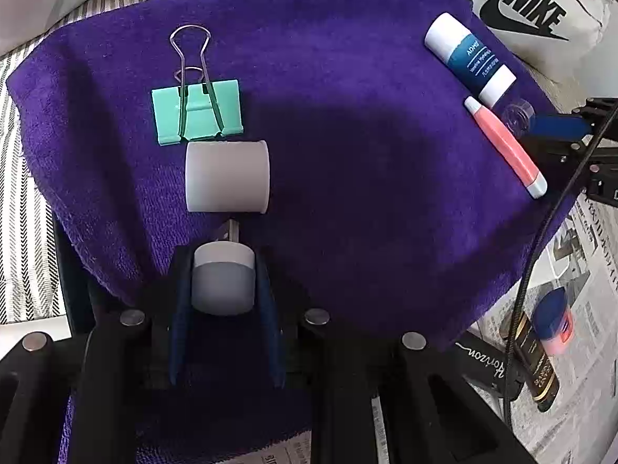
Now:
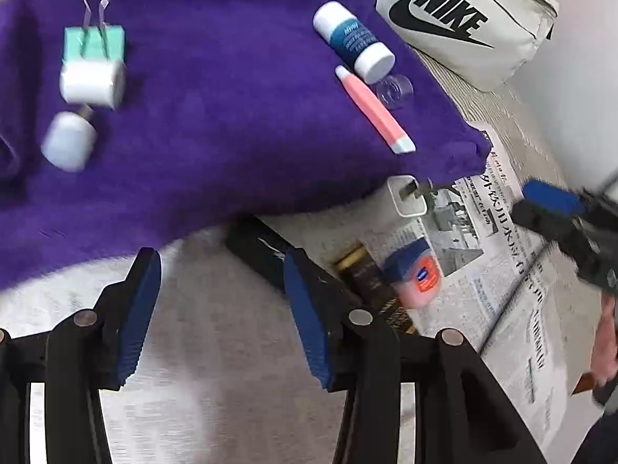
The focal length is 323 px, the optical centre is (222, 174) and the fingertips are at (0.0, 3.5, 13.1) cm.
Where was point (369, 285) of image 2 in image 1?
[529, 350]
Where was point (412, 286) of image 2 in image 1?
[557, 340]
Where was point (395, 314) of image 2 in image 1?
[544, 368]
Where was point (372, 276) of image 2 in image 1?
[531, 340]
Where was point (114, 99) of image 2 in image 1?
[266, 206]
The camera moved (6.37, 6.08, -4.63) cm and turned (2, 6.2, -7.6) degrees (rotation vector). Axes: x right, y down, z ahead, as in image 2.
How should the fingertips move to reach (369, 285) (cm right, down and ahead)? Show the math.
In image 1: (529, 350)
Lens distortion: too large to triangulate
Estimated depth ~ 15.1 cm
Right of the camera ~ 7.8 cm
Down from the camera ~ 5.9 cm
Offset = (right, down, depth) - fingertips = (7.8, 5.9, 15.1) - (0.0, 3.5, 13.1) = (7.8, 2.4, 2.0) cm
If I closed now, would that point be between the fingertips? no
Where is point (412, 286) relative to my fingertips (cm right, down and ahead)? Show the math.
In image 1: (557, 340)
Lens distortion: too large to triangulate
Estimated depth ~ 14.5 cm
Right of the camera ~ 10.3 cm
Down from the camera ~ 6.1 cm
Offset = (right, down, depth) - fingertips = (10.3, 6.1, 14.5) - (0.0, 3.5, 13.1) = (10.3, 2.6, 1.4) cm
If I closed now, would that point be between the fingertips? no
